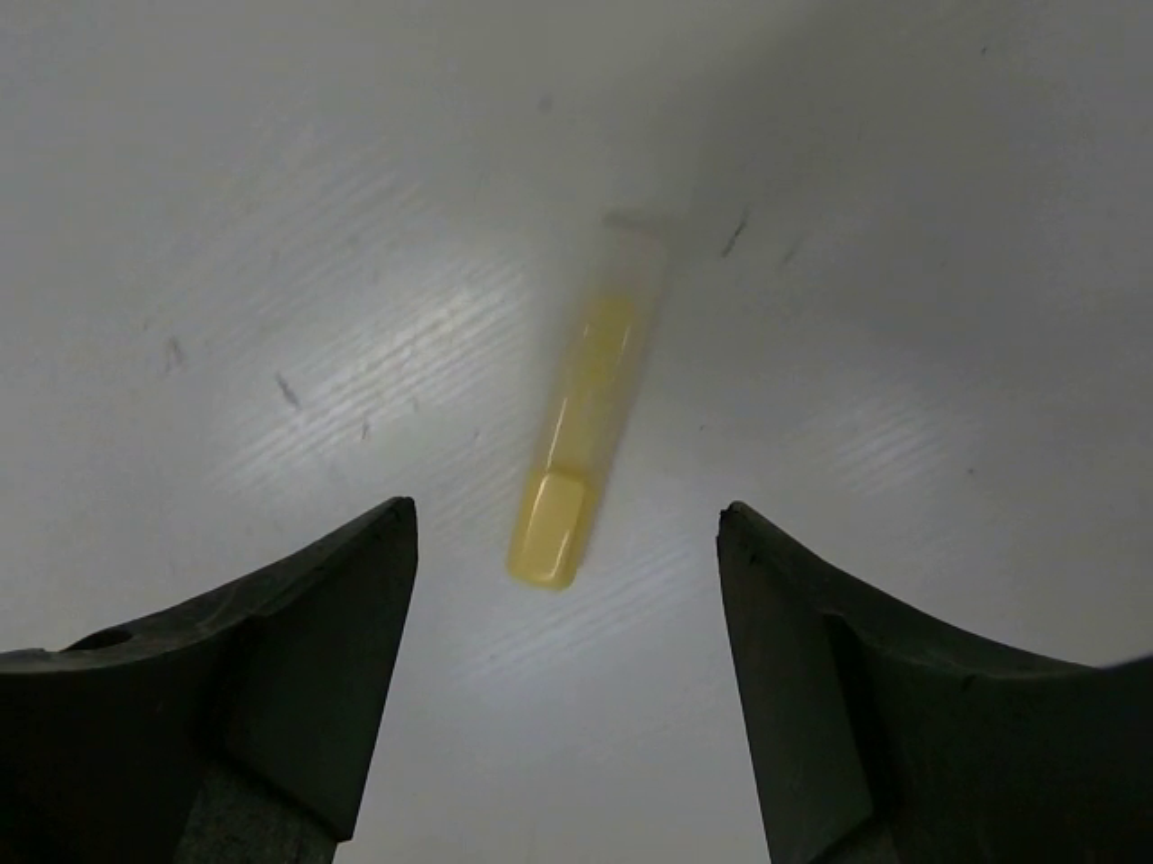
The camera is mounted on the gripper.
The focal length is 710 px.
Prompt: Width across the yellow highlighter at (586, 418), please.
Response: 0.023 metres.

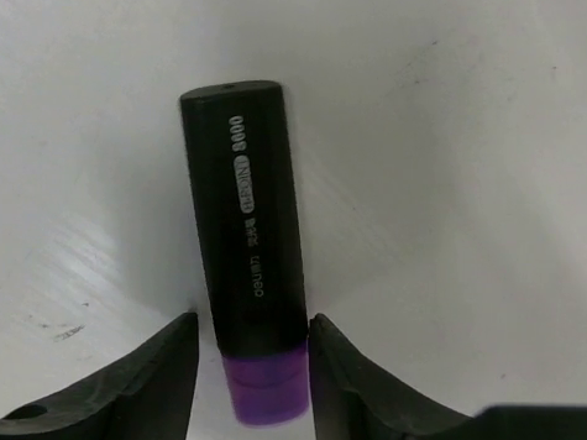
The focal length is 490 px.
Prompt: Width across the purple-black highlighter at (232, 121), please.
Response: 0.025 metres.

